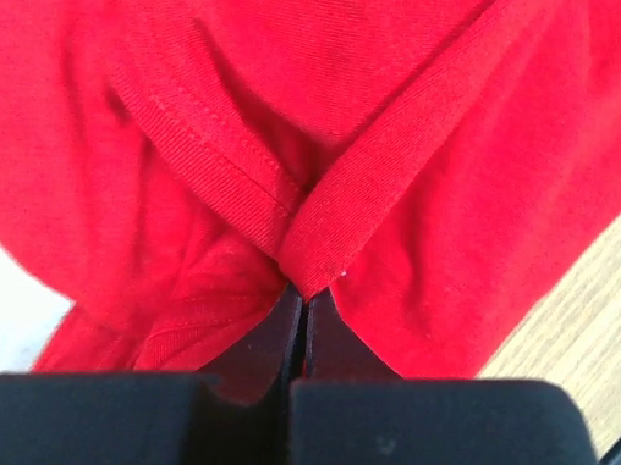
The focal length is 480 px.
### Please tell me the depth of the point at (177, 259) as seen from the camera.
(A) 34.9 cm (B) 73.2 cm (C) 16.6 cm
C

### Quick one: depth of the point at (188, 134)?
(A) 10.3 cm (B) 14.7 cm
B

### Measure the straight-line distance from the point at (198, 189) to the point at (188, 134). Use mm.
17 mm

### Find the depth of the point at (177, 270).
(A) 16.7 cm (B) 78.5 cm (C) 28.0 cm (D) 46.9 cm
A

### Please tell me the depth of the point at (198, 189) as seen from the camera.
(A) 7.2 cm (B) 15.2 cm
B

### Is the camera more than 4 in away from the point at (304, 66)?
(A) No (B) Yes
B

